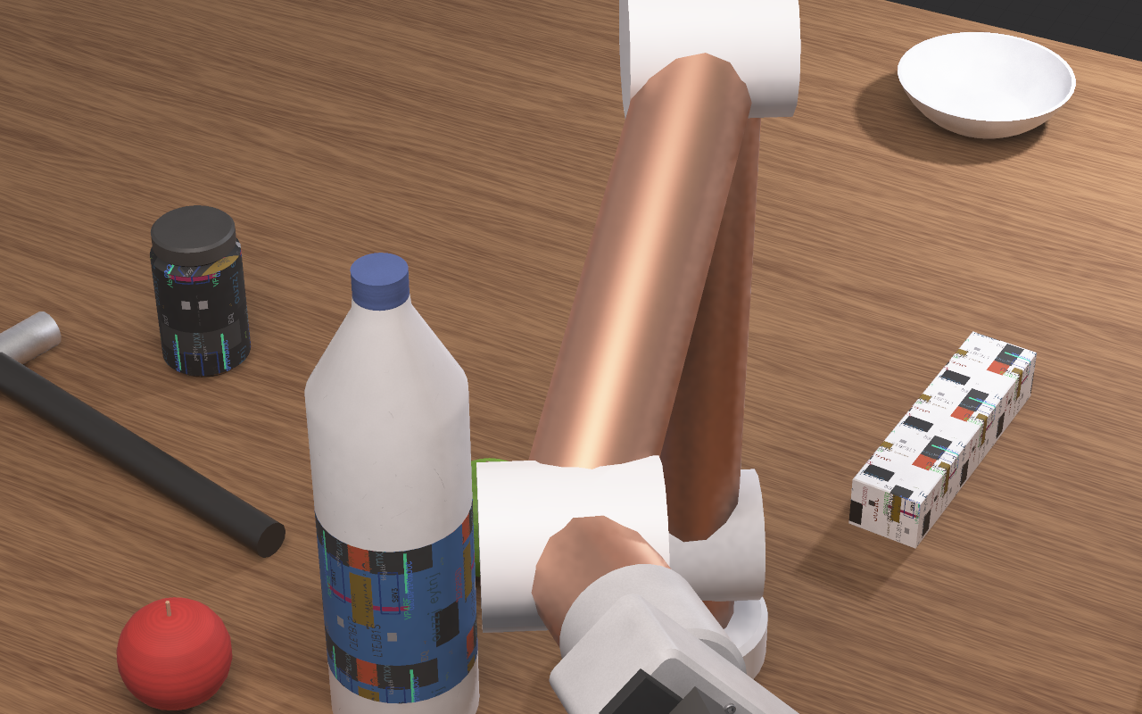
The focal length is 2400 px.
What depth does the camera see the bottle at [393, 506] at? In metres, please. 1.28m
I'd like the distance from the camera to the box at [941, 439]. In metres, please. 1.57m
Compute the norm of the vector from the bowl at [985, 83] to the spot at pixel [210, 276]. In metres, please. 0.71m
From where the camera sits, does the spot at pixel [562, 549] lie nearer than the jar at [200, 291]? Answer yes or no. yes
